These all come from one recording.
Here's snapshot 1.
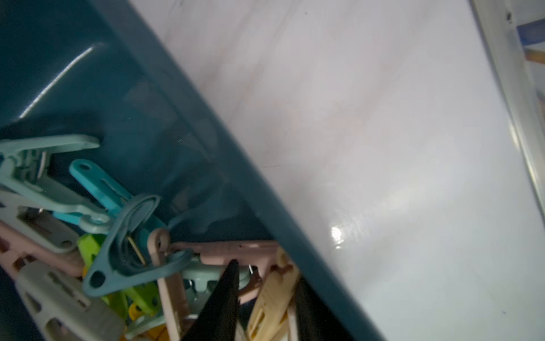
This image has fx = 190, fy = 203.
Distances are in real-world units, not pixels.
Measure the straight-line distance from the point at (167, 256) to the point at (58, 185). approx 0.068 m
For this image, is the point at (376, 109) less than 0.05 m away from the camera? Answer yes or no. No
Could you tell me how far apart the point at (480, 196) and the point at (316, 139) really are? I get 0.101 m.
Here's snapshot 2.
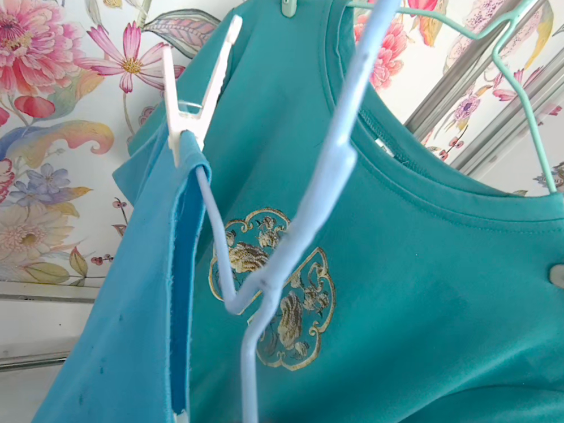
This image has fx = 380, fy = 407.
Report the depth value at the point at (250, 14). It's roughly 0.350 m from the lens.
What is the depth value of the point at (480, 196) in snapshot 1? I'd estimate 0.110 m.
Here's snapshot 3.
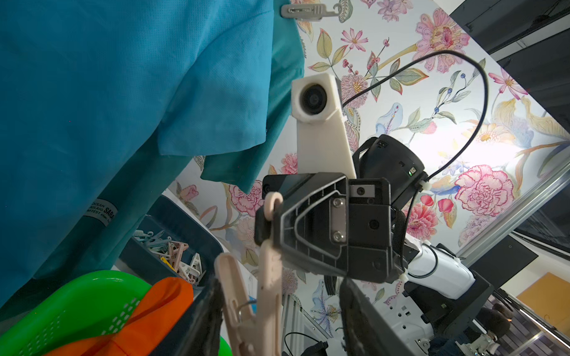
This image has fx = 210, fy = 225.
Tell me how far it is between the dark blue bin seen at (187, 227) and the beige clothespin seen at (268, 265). Approximately 0.528 m.
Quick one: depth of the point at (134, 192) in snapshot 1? Maybe 0.106 m.
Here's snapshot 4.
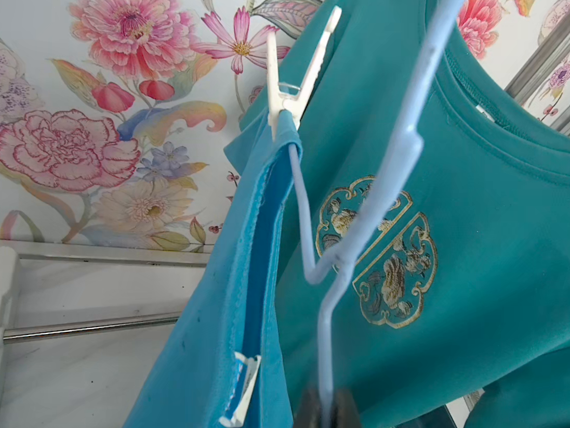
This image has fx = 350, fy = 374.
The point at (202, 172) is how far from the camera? Its depth is about 0.567 m.
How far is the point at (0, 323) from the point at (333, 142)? About 0.433 m, straight-line.
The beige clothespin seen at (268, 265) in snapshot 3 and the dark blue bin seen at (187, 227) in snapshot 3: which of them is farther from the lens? It would be the dark blue bin.
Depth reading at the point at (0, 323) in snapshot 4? Its depth is about 0.456 m.
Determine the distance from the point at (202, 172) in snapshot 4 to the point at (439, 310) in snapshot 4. About 0.402 m, straight-line.
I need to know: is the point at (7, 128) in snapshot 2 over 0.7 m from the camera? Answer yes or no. No
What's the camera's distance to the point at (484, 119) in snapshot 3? Somewhere near 0.623 m.
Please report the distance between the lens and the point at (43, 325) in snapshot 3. Roughly 0.219 m.
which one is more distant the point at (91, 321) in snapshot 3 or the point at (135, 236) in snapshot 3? Probably the point at (135, 236) in snapshot 3.
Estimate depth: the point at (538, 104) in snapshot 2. Depth: 0.656 m.
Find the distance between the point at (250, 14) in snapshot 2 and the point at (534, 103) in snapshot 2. Approximately 0.534 m.
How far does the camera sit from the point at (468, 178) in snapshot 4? Roughly 0.267 m from the viewpoint.
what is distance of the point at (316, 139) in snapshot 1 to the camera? That's 0.104 m.
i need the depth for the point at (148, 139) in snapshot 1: Roughly 0.099 m.
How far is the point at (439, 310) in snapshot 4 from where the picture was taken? Close to 0.299 m.
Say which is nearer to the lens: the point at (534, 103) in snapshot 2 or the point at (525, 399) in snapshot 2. The point at (525, 399) in snapshot 2 is closer.
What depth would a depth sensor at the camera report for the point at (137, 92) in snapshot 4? Maybe 0.459 m.
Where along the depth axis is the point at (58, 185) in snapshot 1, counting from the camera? 0.099 m or so.
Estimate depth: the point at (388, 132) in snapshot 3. About 0.656 m from the camera.
